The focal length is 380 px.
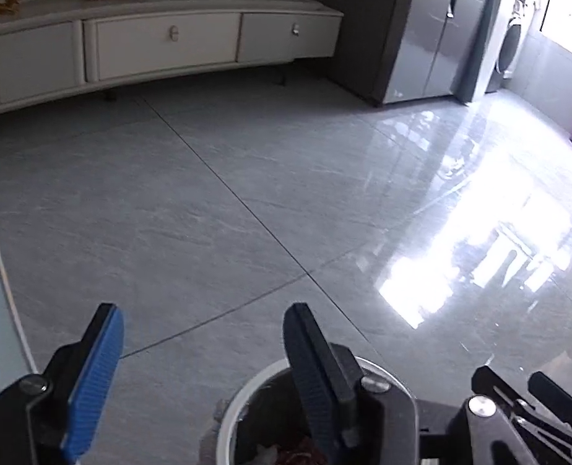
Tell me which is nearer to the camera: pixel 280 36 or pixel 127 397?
pixel 127 397

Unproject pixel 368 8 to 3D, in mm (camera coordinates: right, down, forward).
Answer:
(432, -1012, 1526)

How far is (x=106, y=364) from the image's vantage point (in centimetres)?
9.3

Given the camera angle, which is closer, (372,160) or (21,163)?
(21,163)

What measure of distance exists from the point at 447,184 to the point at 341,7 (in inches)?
38.76

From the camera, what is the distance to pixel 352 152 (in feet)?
4.515

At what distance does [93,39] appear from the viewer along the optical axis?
3.230 ft

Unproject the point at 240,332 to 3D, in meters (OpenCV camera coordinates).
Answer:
(-0.087, 0.201, 0.747)

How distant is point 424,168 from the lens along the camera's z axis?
1440 millimetres

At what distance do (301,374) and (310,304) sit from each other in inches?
29.61

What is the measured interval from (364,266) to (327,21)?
3.999 ft

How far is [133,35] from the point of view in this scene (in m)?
1.072

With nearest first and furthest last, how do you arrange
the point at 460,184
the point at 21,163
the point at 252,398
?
the point at 252,398, the point at 21,163, the point at 460,184

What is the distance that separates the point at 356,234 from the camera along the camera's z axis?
3.442ft

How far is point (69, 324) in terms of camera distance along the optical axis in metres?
0.646

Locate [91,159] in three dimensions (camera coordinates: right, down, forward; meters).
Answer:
(-0.575, -0.219, 1.015)

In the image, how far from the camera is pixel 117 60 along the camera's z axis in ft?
3.601

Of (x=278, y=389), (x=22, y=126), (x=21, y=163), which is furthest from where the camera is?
(x=22, y=126)

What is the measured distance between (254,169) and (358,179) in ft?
1.180

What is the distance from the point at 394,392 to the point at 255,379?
0.348 m

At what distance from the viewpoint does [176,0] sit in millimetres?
1096

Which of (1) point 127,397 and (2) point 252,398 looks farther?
(1) point 127,397

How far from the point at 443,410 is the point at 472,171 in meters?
1.700
